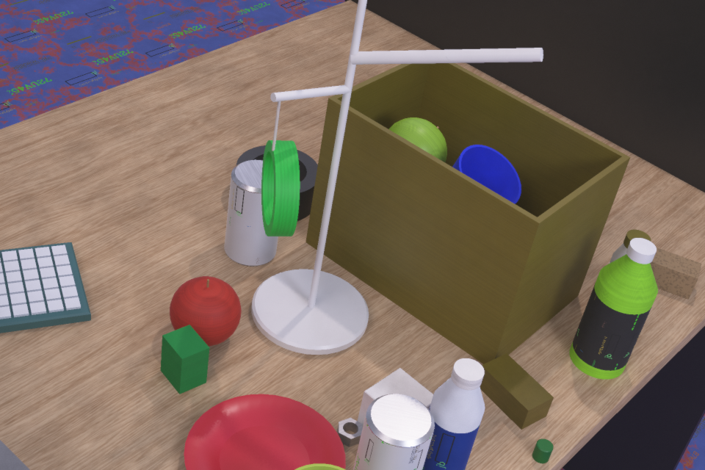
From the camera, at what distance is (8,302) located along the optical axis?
1192 mm

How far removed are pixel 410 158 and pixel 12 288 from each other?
47.6 cm

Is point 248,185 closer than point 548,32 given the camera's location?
Yes

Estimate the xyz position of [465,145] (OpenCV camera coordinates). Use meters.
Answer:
(0.149, -0.117, 1.393)

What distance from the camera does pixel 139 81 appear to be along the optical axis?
1625mm

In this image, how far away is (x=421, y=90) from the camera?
4.590ft

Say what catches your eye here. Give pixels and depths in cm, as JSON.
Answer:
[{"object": "block", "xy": [515, 391], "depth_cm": 118.1}, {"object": "can", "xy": [247, 218], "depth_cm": 127.7}]

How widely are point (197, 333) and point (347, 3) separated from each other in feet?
3.117

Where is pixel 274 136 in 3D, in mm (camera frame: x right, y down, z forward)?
(-77, -97, 1051)

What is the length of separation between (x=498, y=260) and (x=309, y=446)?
0.947ft

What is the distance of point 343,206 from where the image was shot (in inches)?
51.41

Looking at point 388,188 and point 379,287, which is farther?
point 379,287

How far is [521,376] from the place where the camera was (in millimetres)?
1202

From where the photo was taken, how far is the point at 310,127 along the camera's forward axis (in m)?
1.597

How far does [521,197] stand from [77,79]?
183.5 centimetres

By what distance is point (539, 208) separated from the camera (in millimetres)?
1354

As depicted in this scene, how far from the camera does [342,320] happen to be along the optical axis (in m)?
1.256
